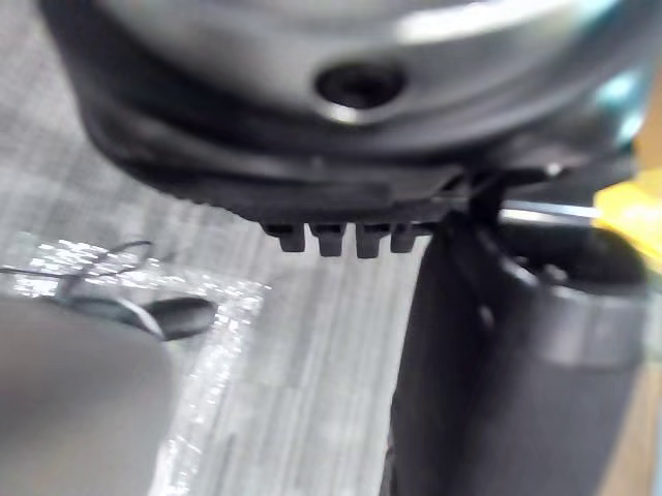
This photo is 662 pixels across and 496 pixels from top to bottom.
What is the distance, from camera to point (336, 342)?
722 mm

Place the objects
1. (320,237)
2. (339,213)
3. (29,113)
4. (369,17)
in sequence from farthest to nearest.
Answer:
(29,113)
(320,237)
(339,213)
(369,17)

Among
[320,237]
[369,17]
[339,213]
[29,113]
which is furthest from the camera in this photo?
[29,113]

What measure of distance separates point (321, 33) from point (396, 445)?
7.9 cm

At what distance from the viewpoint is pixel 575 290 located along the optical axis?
0.042 meters

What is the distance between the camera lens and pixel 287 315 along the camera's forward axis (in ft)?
2.220

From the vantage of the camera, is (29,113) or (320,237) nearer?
(320,237)

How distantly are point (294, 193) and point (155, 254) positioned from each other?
626mm

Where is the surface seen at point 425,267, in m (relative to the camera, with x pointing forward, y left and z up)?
(0.066, -0.016, 0.001)

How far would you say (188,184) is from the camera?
0.179 feet

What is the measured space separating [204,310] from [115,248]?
0.941 ft

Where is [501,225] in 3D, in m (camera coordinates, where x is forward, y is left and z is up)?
(0.052, -0.025, 0.007)

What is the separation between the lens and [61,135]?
0.531 metres

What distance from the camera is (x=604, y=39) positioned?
0.037m

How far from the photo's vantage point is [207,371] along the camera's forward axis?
1.985 feet

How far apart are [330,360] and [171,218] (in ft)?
1.440

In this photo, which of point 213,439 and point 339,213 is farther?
point 213,439

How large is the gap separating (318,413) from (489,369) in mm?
723

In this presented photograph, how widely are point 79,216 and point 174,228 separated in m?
0.148

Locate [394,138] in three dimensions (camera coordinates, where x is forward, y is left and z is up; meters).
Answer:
(0.046, -0.007, 0.020)

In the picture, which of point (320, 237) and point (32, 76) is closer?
point (320, 237)

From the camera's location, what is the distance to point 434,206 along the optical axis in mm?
65

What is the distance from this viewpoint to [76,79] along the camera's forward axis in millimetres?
41
